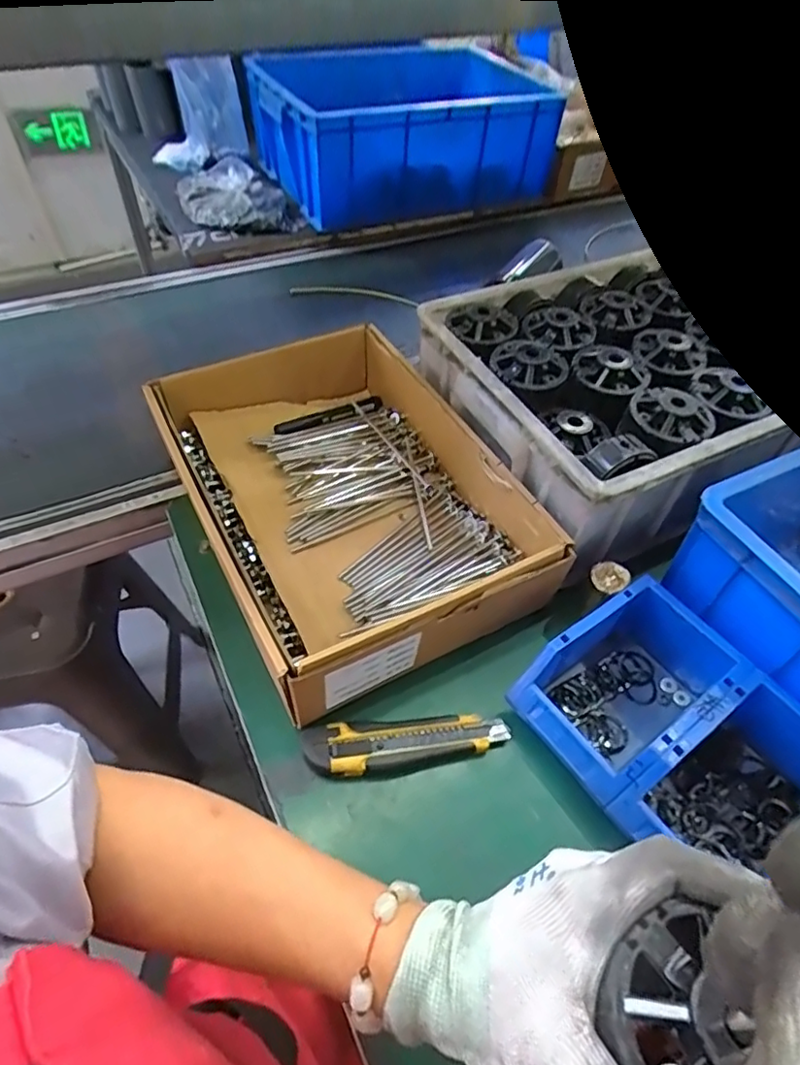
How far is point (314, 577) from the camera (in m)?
0.541
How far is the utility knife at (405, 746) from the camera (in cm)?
46.7
